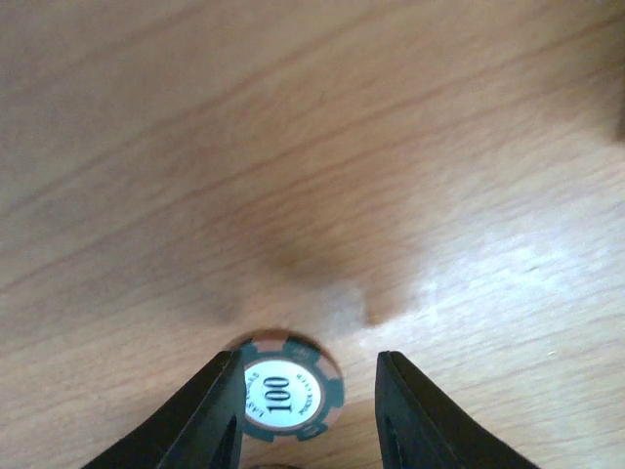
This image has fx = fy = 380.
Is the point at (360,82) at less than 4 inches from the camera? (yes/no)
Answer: yes
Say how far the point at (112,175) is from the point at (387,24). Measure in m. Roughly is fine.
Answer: around 0.07 meters
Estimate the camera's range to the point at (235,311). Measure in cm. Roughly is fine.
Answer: around 11 centimeters
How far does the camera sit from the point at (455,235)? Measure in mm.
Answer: around 98 millimeters
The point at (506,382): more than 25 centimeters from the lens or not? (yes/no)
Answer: no
